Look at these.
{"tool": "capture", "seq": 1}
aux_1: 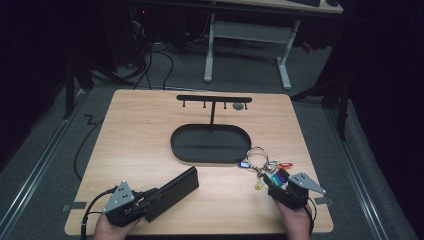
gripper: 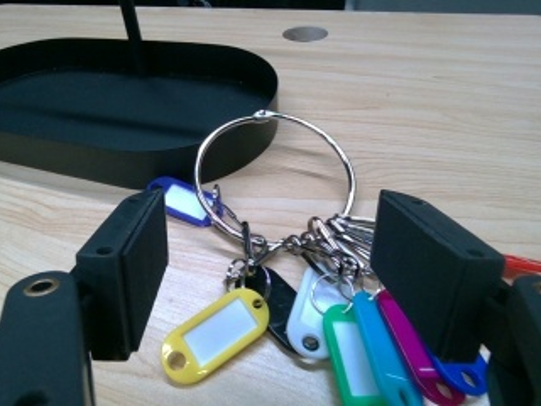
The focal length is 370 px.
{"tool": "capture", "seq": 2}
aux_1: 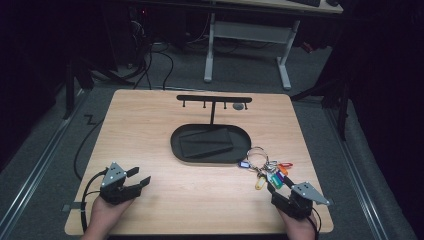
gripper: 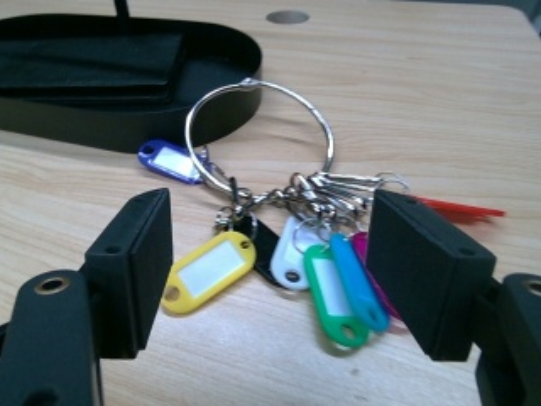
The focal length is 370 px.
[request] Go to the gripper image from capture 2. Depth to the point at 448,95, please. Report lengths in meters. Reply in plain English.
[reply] The scene depth at the point at 448,95 is 0.291 m.
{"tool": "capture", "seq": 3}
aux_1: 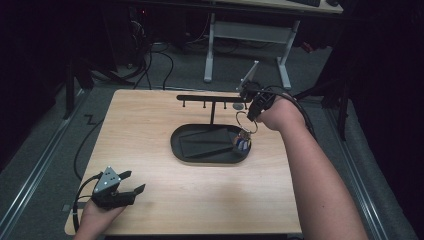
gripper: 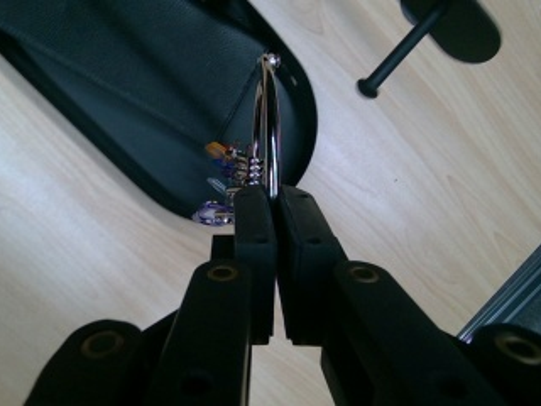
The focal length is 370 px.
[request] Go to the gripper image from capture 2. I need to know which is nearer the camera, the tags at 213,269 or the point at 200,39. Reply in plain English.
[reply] For the tags at 213,269 versus the point at 200,39, closer to the camera is the tags at 213,269.
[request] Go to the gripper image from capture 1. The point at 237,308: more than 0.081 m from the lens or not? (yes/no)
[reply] Yes
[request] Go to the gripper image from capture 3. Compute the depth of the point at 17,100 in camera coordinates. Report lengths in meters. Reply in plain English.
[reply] From the lens, the point at 17,100 is about 0.266 m away.
